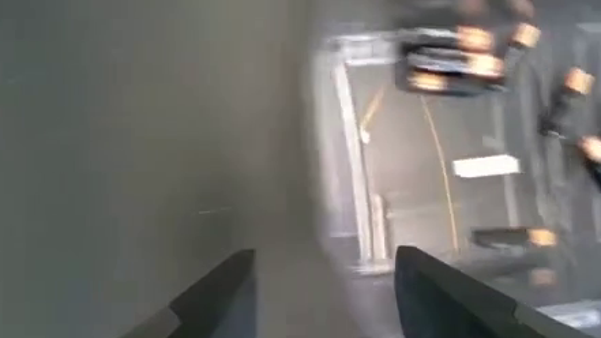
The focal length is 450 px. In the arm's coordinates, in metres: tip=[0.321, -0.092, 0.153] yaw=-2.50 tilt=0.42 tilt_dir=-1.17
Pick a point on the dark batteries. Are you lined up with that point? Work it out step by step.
Dark batteries: pixel (457, 56)
Where the gripper would land: (275, 244)
Error right in the picture ≈ 0.111 m
Error up in the picture ≈ 0.114 m
Picture right, in the arm's axes = (cos(yaw), sin(yaw)) = (cos(-2.50), sin(-2.50)) = (-0.801, -0.598)
Picture up, in the arm's axes = (-sin(yaw), cos(yaw)) = (0.598, -0.801)
Move = error right × picture right + error up × picture up = 0.111 × (-0.801, -0.598) + 0.114 × (0.598, -0.801) = (-0.021, -0.158) m
Target = tip + move = (0.321, -0.092) + (-0.021, -0.158) = (0.300, -0.250) m
Length of the move = √((-0.021)² + (-0.158)²) = 0.159 m
Lined up (within 0.02 m)? 0.159 ≥ 0.02, so no
